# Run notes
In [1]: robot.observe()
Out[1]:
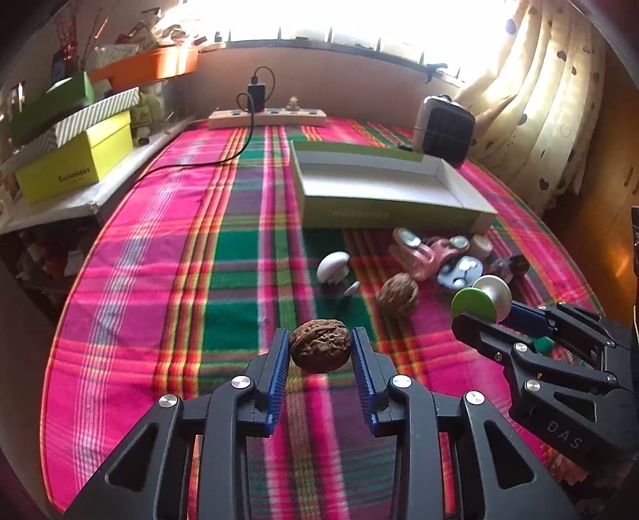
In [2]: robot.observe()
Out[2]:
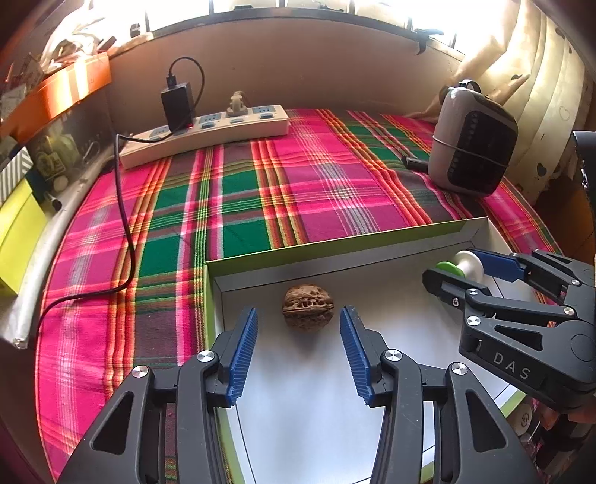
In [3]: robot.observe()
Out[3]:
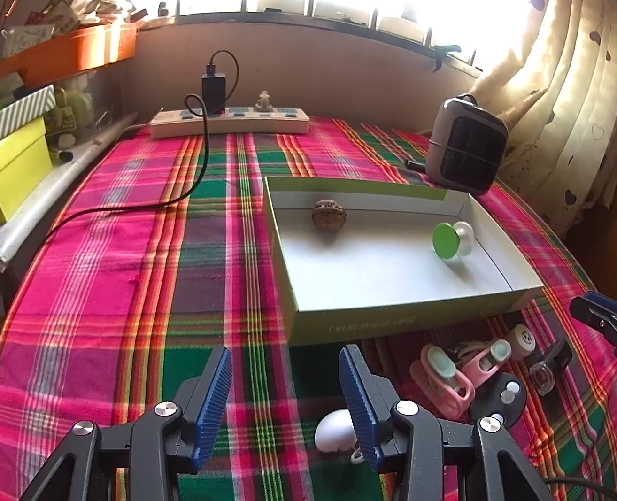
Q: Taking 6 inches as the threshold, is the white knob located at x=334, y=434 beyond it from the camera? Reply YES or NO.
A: NO
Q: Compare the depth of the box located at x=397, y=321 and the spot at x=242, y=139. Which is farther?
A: spot at x=242, y=139
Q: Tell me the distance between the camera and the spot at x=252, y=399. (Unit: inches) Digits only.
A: 5.5
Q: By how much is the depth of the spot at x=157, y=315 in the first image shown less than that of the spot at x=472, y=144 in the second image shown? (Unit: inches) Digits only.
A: 1.2
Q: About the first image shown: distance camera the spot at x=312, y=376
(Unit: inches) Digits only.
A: 5.3
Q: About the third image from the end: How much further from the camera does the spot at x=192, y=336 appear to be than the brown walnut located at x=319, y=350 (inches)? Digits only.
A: 1.4
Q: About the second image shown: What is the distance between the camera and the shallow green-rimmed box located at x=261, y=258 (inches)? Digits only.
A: 5.2
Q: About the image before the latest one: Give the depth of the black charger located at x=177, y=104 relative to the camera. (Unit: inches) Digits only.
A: 9.0
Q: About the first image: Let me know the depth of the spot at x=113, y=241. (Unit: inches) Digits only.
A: 7.2
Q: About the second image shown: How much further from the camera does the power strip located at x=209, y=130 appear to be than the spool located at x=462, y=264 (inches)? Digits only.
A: 4.8
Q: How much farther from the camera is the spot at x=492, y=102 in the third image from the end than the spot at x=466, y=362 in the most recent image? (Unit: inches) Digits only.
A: 11.8
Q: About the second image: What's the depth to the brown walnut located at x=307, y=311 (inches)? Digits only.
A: 4.7
